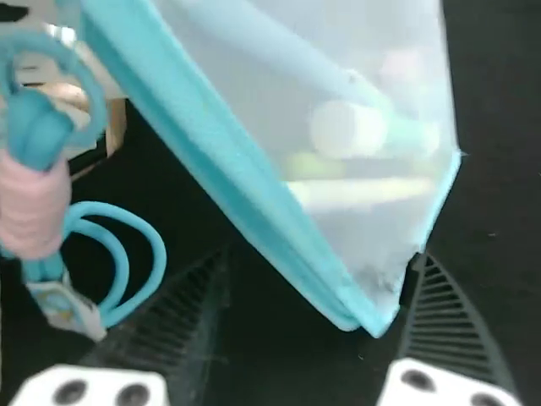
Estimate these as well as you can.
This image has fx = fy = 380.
Operator: camera distance: the spot at pixel (x=41, y=359) less than the spot at pixel (x=491, y=74)? Yes or no?
Robot: Yes
Operator: Are the camera and the spot at pixel (x=456, y=202) separated by more than 0.1 m? Yes or no?
Robot: Yes
Operator: So how far away from us is the spot at pixel (x=282, y=289) in this picture? (in meters) No need to be exact.
Robot: 0.19 m
Operator: I need the actual distance from the spot at pixel (x=537, y=42) to the spot at pixel (x=41, y=359), not the on-screen one. (in meters) No need to be exact.
Robot: 0.41 m
